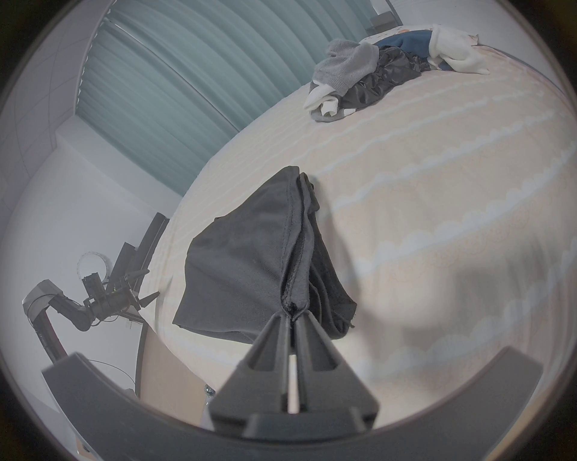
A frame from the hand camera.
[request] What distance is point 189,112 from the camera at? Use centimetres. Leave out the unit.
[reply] 123.7
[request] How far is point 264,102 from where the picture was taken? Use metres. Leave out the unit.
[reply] 1.204
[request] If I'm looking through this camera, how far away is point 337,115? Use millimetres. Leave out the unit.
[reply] 265
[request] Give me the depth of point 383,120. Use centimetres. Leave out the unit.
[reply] 18.9
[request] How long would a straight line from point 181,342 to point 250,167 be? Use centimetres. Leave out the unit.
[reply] 44.9
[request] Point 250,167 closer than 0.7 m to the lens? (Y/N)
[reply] Y
